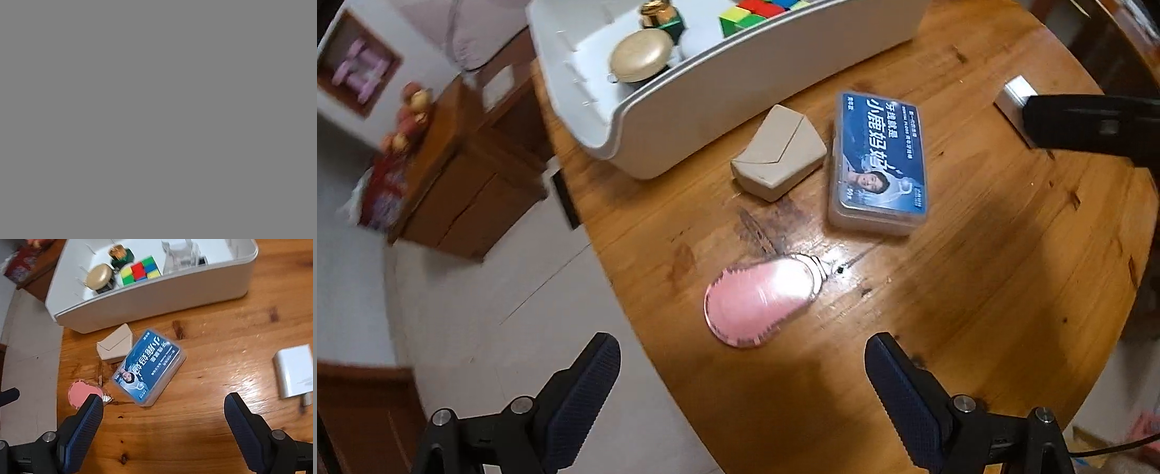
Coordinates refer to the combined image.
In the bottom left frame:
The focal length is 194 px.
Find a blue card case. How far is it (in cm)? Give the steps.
Location: (148, 369)
Endpoints: (128, 395), (168, 339)
Size in pixels = sqrt((168 - 128)^2 + (395 - 339)^2) = 69 px
True size: about 8.1 cm
Depth = focal length * true size / size in pixels = 194 * 8.1 / 69 = 22.8 cm
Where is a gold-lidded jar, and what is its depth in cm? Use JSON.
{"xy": [98, 277], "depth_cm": 30.1}
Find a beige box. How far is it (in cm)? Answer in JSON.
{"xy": [116, 347], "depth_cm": 25.7}
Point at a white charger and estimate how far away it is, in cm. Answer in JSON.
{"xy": [296, 370], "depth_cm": 17.3}
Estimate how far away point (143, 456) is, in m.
0.216
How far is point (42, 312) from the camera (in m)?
1.451
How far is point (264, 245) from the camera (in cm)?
26.6
